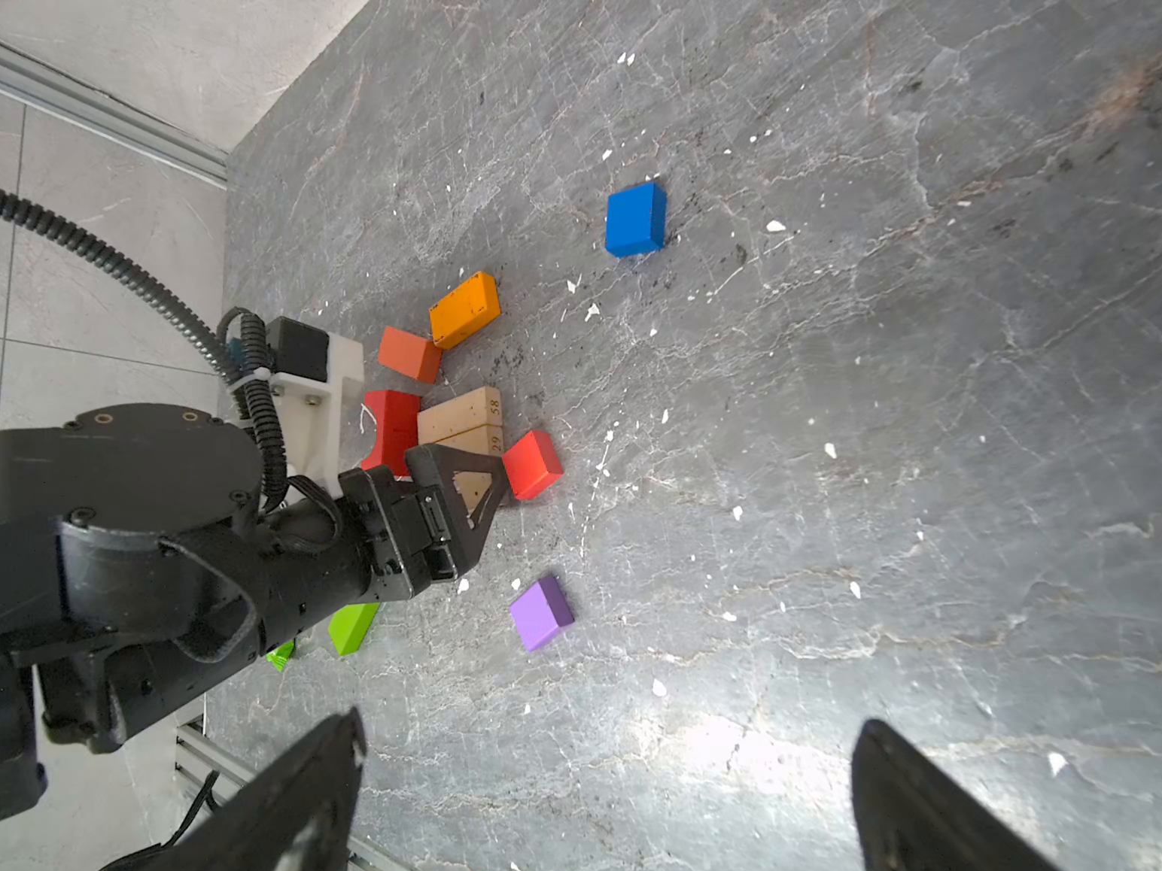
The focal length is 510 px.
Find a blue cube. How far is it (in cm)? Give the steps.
Location: (635, 220)
Edges: (606, 218), (666, 220)
Apparent size = sqrt((666 - 606)**2 + (220 - 218)**2) = 60 px
Real size ~ 3.4 cm
Depth = focal length * real size / apparent size = 510 * 3.4 / 60 = 28.9 cm
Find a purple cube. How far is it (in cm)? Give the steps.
Location: (539, 614)
Edges: (517, 630), (566, 593)
Apparent size = sqrt((566 - 517)**2 + (630 - 593)**2) = 61 px
Real size ~ 3.6 cm
Depth = focal length * real size / apparent size = 510 * 3.6 / 61 = 30.1 cm
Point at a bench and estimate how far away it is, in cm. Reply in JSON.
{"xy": [1009, 470], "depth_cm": 18.9}
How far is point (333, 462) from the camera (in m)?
0.27
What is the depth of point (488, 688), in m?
0.34
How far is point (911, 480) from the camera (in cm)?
20.6
